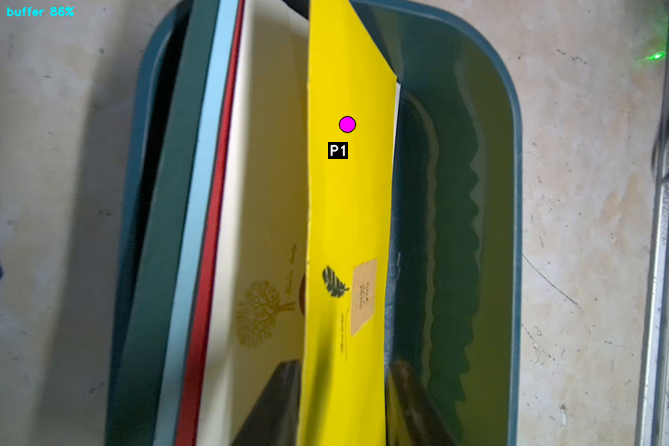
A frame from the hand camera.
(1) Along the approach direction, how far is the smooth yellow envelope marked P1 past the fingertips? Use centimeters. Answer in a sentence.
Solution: The forward distance from the fingertips along the gripper's axis to the smooth yellow envelope marked P1 is 3.3 centimetres.
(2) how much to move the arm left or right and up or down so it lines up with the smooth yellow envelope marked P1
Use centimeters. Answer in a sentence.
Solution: The gripper is lined up with the smooth yellow envelope marked P1 once it moves 0.0 centimetres left and 6.0 centimetres up.
